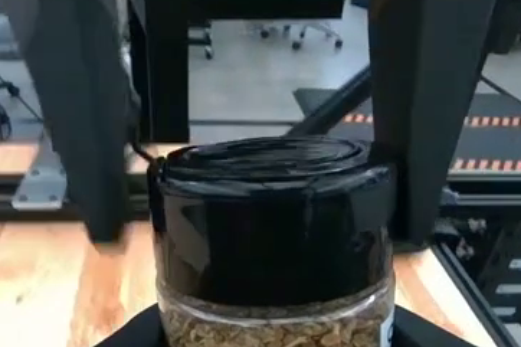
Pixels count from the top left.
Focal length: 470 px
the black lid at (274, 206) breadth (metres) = 0.04
